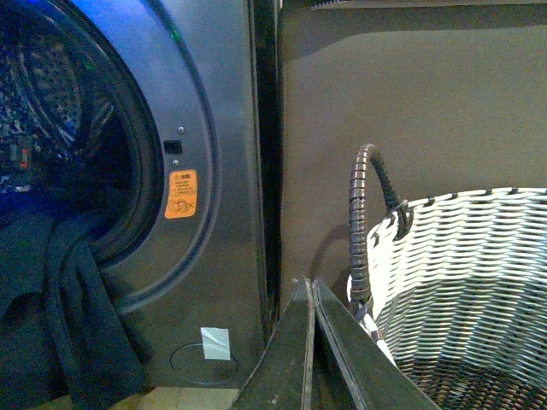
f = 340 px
In this picture, how far from the camera is the point at <224, 346>? I need it in cm. Digits only. Answer: 51.8
In this picture, how far from the camera is the woven wicker basket at <479, 272>? I need it in cm. Digits only. Answer: 42.2
In this picture, how far from the camera is the point at <149, 302>? I need it in cm. Digits only. Answer: 47.6
In this picture, how far from the camera is the point at <352, 91>? I need it in cm. Digits only. Answer: 33.6
In this picture, how far from the camera is the point at <194, 355>? I need it in cm. Digits only. Answer: 53.3
